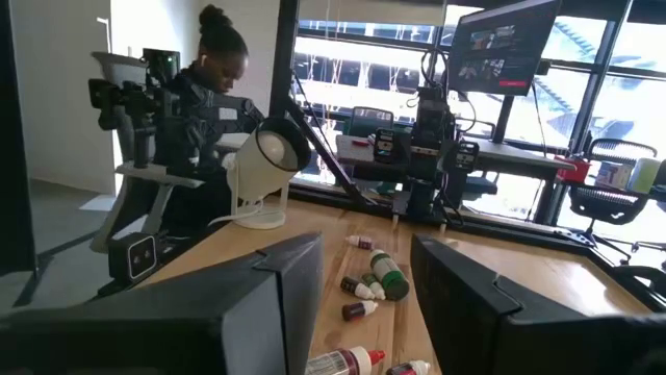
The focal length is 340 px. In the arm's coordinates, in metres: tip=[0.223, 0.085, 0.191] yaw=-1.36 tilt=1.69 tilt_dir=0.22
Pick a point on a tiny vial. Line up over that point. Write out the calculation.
Tiny vial: pixel (357, 310)
Going straight down, the gripper lands: below the picture
Gap right in the picture ≈ 0.035 m
Gap up in the picture ≈ 0.257 m
Picture right, in the arm's axes = (cos(yaw), sin(yaw)) = (cos(-1.36), sin(-1.36)) = (0.209, -0.978)
Picture up, in the arm's axes = (-sin(yaw), cos(yaw)) = (0.978, 0.209)
Move = gap right * picture right + gap up * picture up = 0.035 * (0.209, -0.978) + 0.257 * (0.978, 0.209) = (0.259, 0.019) m
Target = tip + move = (0.223, 0.085) + (0.259, 0.019) = (0.482, 0.104) m
Distance to move = sqrt(0.259^2 + 0.019^2) = 0.260 m
Lined up before the move (within 0.02 m)? 0.260 >= 0.02, so no
